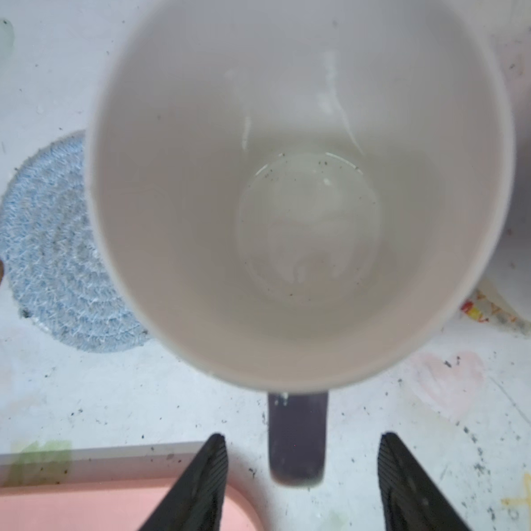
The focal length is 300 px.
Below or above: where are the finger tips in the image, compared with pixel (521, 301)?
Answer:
below
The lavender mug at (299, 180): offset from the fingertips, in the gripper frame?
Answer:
left 0.003 m, up 0.063 m, forward 0.078 m
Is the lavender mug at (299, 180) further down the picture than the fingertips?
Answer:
no
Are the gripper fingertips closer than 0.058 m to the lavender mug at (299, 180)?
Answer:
no
